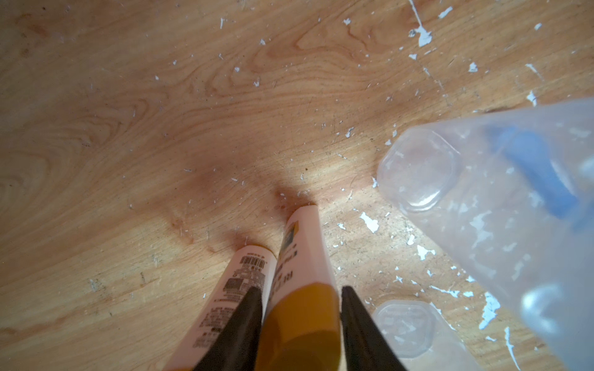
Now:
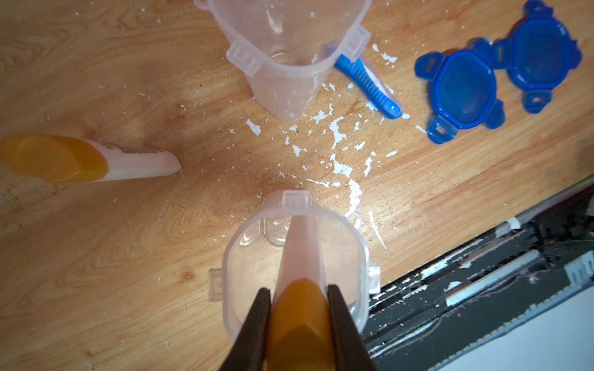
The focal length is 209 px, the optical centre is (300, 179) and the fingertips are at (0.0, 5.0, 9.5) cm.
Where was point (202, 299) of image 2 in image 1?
out of view
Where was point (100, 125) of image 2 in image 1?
[187, 214]
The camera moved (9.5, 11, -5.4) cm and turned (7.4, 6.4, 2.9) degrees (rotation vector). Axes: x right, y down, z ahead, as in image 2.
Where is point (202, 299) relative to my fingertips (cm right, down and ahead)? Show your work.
Same point in image 1: out of view, so can't triangulate
Depth ≈ 23.9 cm
Right of the camera ≈ -11.3 cm
Down from the camera ≈ 12.9 cm
Offset = (right, down, depth) − fingertips = (-11.3, 12.9, 23.9) − (0.0, 5.0, 9.5) = (-11.3, 7.9, 14.4) cm
Would the fingertips close on that exact spot? no
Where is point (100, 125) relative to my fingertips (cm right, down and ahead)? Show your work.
Same point in image 1: (187, 214)
Lens distortion: small
Without the rotation = (187, 214) rotated by (-7.4, -6.4, -2.9) degrees = (153, 253)
Shift in y = 253 − 125 = 128 px
Pixels from centre = 253 − 179 = 74 px
Depth = (focal length × move down − pixels from centre × move ahead) / shift = (209 × 11 − 74 × (-5.4)) / 128 = (2299 − (-399.6)) / 128 = 2698.6 / 128 = 21.1 cm
Right of the camera ≈ -20.3 cm
Down from the camera ≈ -5.2 cm
Offset = (right, down, depth) − fingertips = (-20.3, -5.2, 21.1) − (0.0, 5.0, 9.5) = (-20.3, -10.2, 11.6) cm
Would the fingertips close on that exact spot? no
